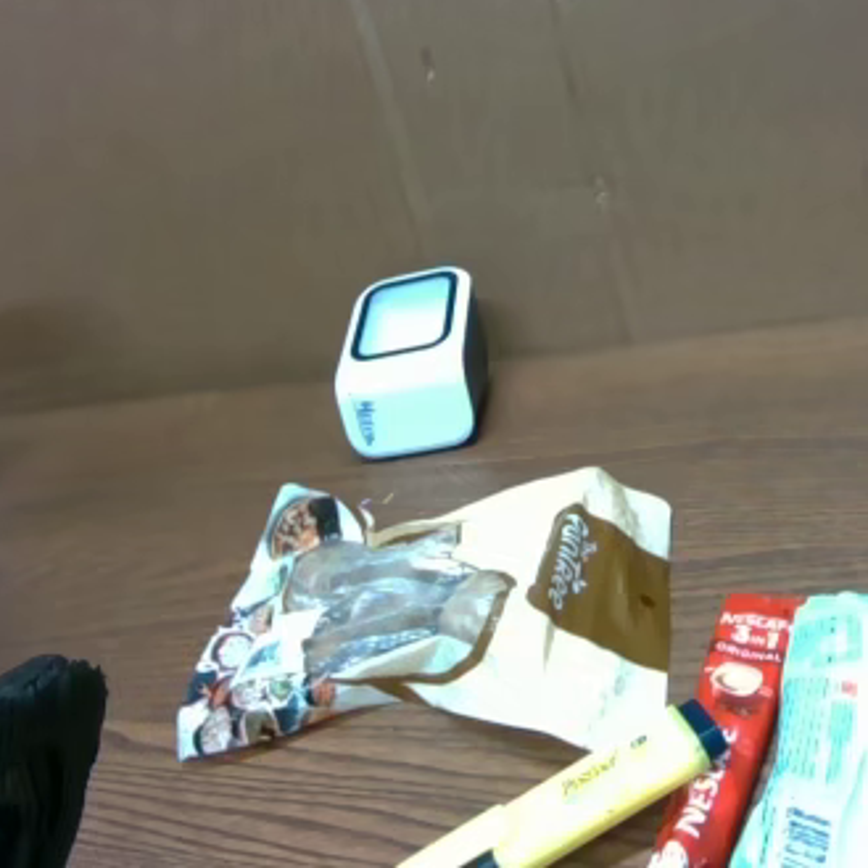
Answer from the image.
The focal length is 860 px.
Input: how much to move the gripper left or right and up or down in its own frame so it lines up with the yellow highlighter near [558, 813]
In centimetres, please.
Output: right by 1.4 centimeters, then down by 16.6 centimeters
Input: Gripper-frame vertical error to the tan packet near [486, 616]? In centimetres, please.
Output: down by 15.7 centimeters
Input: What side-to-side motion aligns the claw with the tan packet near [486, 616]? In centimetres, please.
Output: left by 1.2 centimeters
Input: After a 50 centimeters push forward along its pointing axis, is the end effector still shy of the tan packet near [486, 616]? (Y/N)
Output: N
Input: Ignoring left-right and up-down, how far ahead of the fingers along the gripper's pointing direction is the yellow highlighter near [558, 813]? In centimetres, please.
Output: roughly 12.0 centimeters
